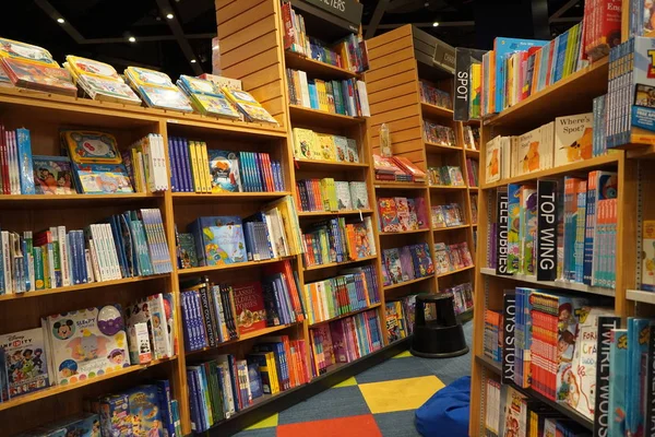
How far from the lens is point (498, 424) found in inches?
79.9

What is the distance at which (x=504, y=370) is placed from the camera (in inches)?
70.2

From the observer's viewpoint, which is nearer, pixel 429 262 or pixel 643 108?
pixel 643 108

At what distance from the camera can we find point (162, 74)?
8.27 ft

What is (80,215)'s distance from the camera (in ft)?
7.35

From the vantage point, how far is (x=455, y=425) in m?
2.22

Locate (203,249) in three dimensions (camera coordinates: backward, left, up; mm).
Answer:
(-2521, 700, -176)

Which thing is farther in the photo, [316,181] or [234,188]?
[316,181]

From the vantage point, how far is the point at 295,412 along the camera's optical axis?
8.95ft

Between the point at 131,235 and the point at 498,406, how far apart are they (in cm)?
188

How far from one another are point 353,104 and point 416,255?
155 cm

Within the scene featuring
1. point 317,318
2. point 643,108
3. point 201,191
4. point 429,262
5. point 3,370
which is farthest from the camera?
point 429,262

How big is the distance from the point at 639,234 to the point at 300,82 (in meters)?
2.40

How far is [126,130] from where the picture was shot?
2.43 m

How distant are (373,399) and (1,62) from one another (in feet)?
8.64

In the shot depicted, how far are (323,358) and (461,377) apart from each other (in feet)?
3.05

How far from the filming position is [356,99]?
355 cm

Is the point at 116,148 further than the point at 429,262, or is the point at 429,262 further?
the point at 429,262

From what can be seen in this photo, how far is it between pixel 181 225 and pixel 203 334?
69cm

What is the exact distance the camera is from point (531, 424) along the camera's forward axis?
176 centimetres

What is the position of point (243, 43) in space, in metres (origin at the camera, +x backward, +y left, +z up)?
(-3.18, 0.59, 1.25)

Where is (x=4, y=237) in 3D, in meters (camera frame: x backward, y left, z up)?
(-1.73, 1.25, -0.07)

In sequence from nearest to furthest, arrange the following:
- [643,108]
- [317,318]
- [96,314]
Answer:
[643,108] < [96,314] < [317,318]
